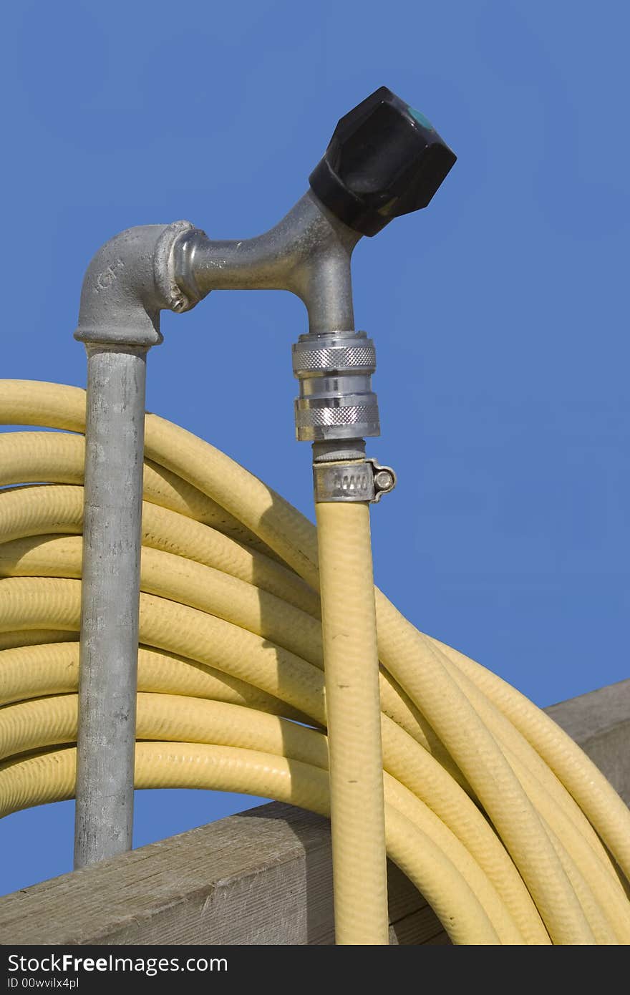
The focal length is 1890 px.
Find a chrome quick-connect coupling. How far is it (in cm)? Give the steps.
Pixel: (338, 415)
Edges: (326, 333), (352, 500)
Apparent size = sqrt((352 - 326)^2 + (500 - 333)^2) = 169 px
Real size: about 6.2 cm
Distance = focal length * real size / apparent size = 1890 * 6.2 / 169 = 69.3 cm
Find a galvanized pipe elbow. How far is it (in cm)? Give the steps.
Pixel: (132, 287)
Edges: (99, 342), (175, 221)
Apparent size = sqrt((175 - 99)^2 + (342 - 221)^2) = 143 px
Real size: about 5.6 cm
Distance = focal length * real size / apparent size = 1890 * 5.6 / 143 = 74.0 cm
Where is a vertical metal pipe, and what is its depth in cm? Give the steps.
Pixel: (111, 602)
Edges: (102, 857), (119, 347)
Apparent size = sqrt((119 - 102)^2 + (857 - 347)^2) = 510 px
Real size: about 20.4 cm
Distance = focal length * real size / apparent size = 1890 * 20.4 / 510 = 75.6 cm
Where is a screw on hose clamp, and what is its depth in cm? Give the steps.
Pixel: (351, 481)
Edges: (313, 482), (395, 479)
Apparent size = sqrt((395 - 313)^2 + (482 - 479)^2) = 82 px
Real size: about 3.0 cm
Distance = focal length * real size / apparent size = 1890 * 3.0 / 82 = 69.1 cm
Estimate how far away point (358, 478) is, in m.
0.69
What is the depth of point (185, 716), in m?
0.78
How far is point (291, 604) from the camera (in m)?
0.81
